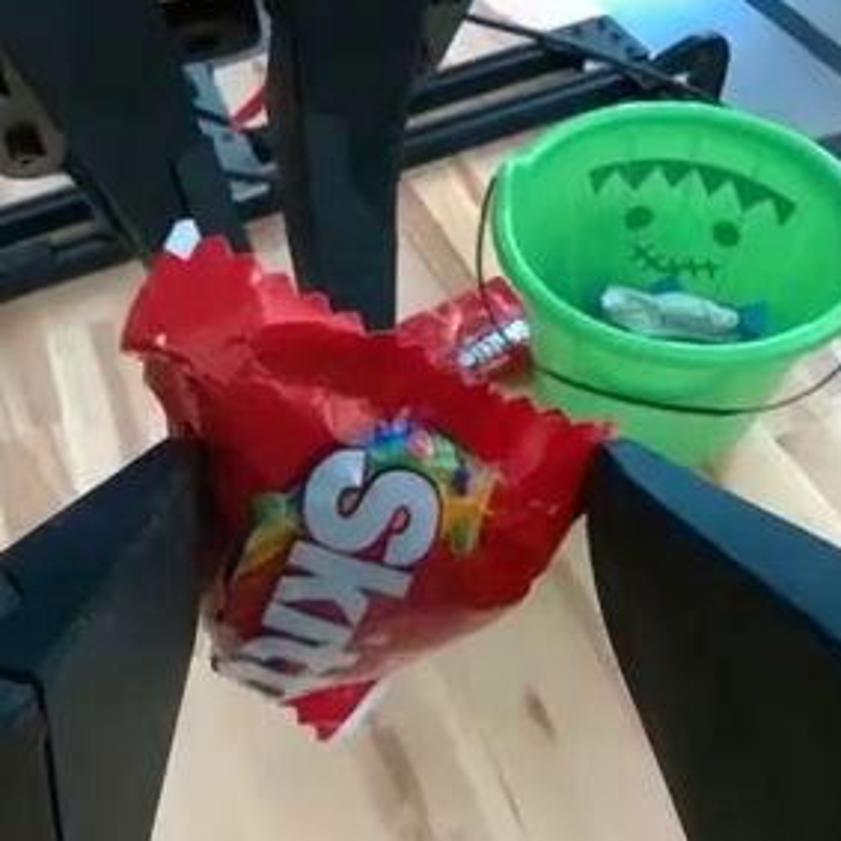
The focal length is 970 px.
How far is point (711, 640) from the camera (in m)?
0.082
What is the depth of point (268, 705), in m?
0.442
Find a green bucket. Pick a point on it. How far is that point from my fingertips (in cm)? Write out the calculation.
Where the fingertips would meet: pixel (423, 495), depth ≈ 10.9 cm
Green bucket: pixel (684, 248), depth ≈ 52.6 cm
Forward = object depth - fingertip depth = 52.6 - 10.9 = 41.7 cm
Right of the fingertips ≈ 18.3 cm
Down from the fingertips ≈ -6.3 cm
Total distance = √(forward² + right² + down²) = √(41.7² + 18.3² + (-6.3)²) = 46.0 cm
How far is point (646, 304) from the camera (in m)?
0.499
